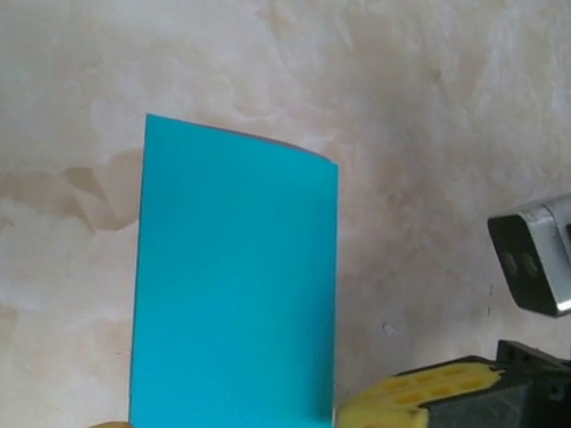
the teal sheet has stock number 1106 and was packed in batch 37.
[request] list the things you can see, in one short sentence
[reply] a teal sheet, a marbled beige surface, a yellow and black gripper finger, and a silver and black metal part.
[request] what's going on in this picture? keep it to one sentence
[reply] a flat sheet of teal paper or card lies on a beige marbled surface, with yellow and black gripper parts reaching in from the lower right.
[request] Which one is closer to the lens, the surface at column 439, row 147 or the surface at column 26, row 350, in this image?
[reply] the surface at column 26, row 350
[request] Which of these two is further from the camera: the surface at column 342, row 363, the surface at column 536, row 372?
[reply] the surface at column 342, row 363
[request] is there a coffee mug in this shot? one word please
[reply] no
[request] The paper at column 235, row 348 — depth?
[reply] 8.0 inches
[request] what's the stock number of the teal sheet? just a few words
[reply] stock number 1106
